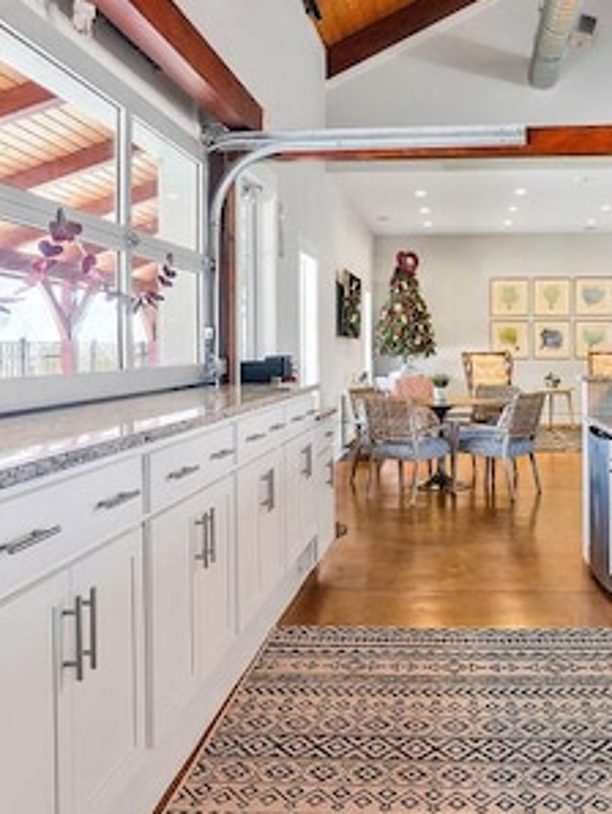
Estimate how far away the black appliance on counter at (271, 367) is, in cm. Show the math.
Edges: (239, 372), (294, 367)
Actual span ≈ 29.9 cm
Span in pixels = √((294 − 239)² + (372 − 367)²) = 55 px
Focal length ≈ 790 px
Depth = focal length × actual span / span in pixels = 790 × 29.9 / 55 = 429.5 cm
